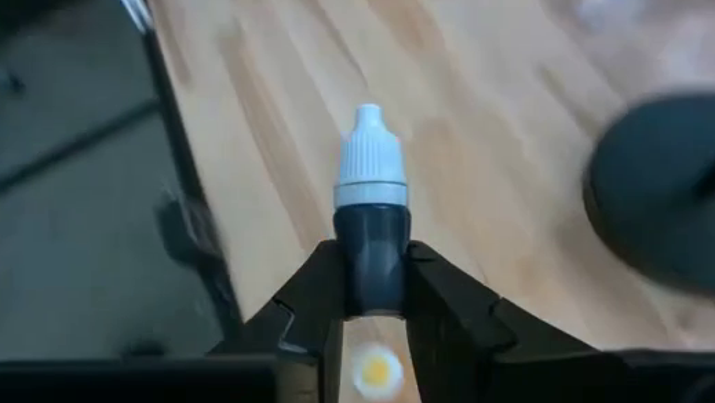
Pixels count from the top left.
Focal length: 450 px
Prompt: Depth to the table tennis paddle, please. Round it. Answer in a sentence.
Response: No table tennis paddle in view, so I can't say.

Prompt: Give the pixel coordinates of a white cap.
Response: (365, 163)

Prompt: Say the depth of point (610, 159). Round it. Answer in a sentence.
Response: In camera coordinates, point (610, 159) has a depth of 33 centimetres.

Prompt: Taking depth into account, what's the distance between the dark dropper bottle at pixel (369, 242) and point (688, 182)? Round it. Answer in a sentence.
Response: From the dark dropper bottle at pixel (369, 242) to point (688, 182) it is 31 centimetres.

